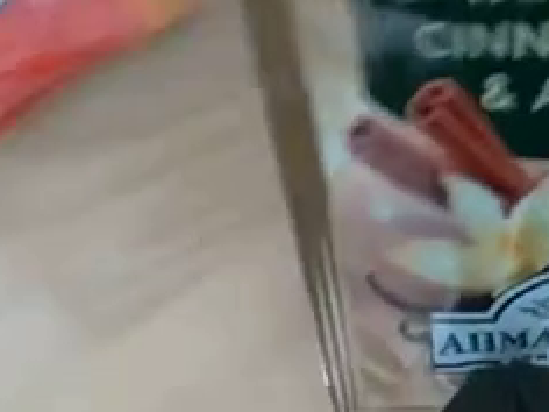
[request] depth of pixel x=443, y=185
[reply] Approx. 0.090 m.
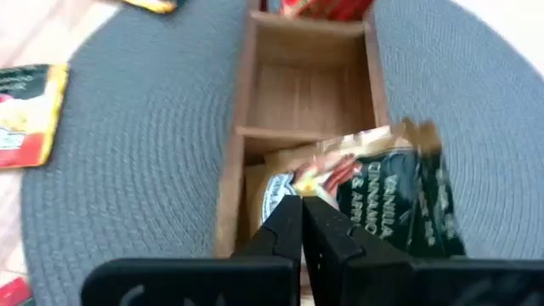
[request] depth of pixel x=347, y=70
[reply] Approx. 0.184 m.
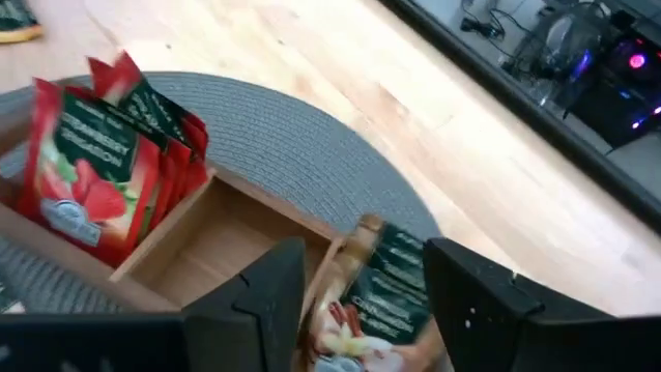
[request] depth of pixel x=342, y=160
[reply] Approx. 0.270 m.
